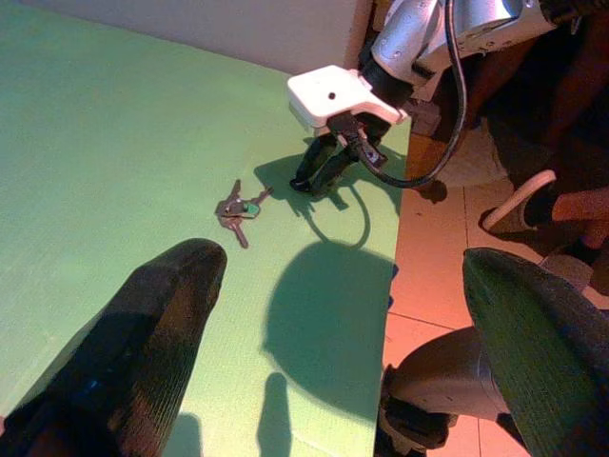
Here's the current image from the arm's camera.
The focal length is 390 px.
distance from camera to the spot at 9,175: 33.1 cm
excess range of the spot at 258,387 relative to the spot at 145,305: 19.1 cm
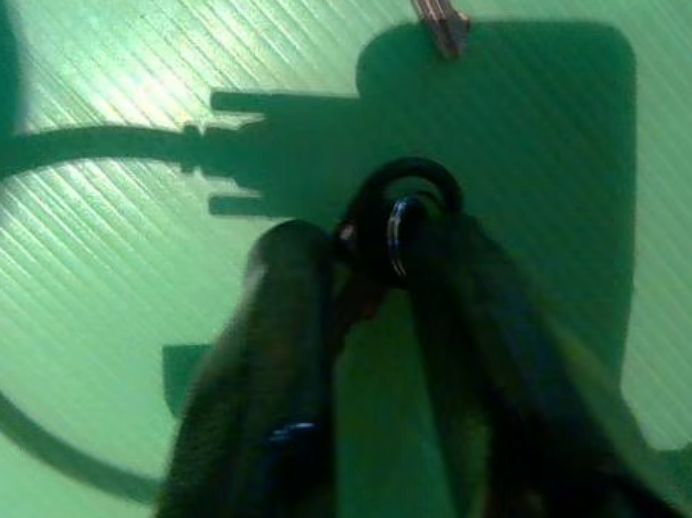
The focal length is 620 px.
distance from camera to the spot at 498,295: 8.2 cm
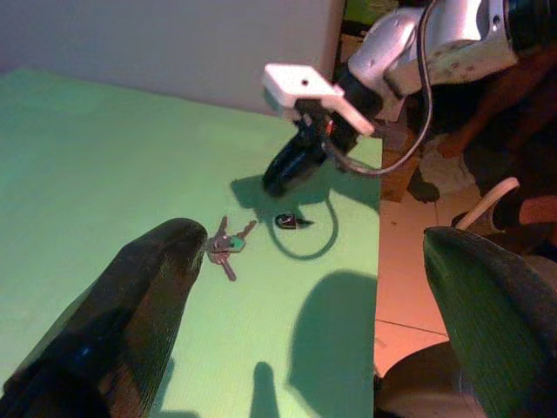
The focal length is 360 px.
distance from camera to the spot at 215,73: 50.6 cm
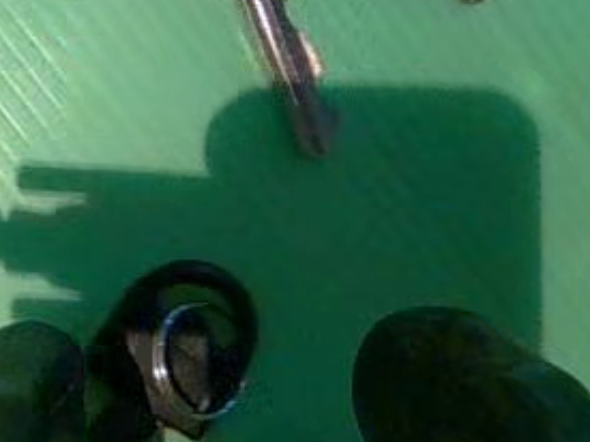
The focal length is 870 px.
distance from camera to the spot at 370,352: 11.5 cm
